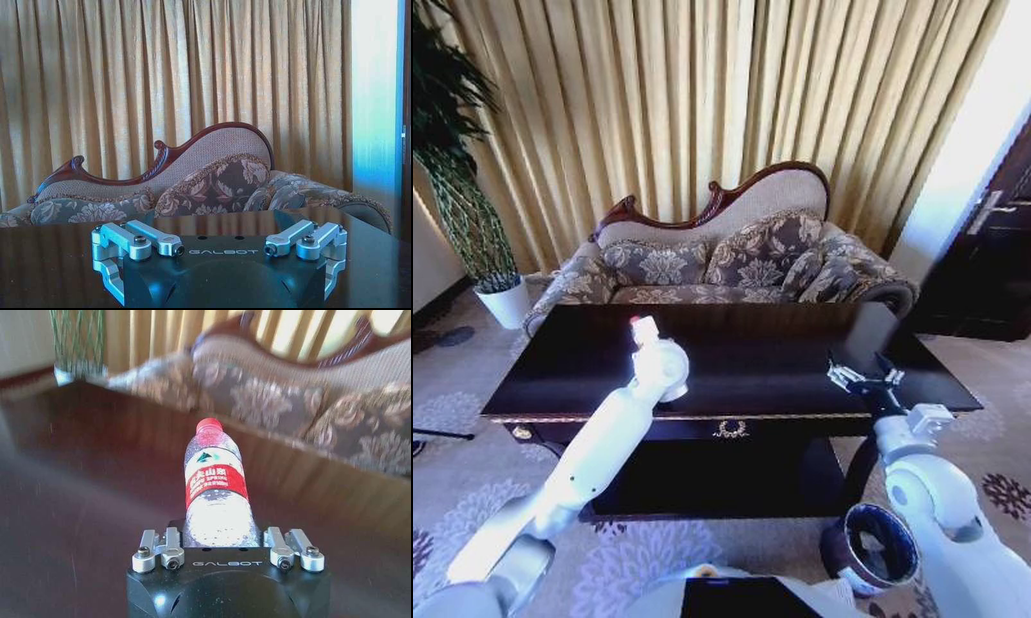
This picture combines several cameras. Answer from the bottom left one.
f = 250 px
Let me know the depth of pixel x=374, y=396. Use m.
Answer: 1.154 metres
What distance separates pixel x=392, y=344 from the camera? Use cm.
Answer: 123.7 centimetres
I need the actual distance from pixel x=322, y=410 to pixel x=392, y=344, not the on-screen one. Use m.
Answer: 0.453 metres
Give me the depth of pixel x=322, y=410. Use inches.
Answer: 50.5 inches
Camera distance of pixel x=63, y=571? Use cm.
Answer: 20.1 centimetres
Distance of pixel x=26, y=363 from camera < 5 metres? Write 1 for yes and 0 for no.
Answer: 1
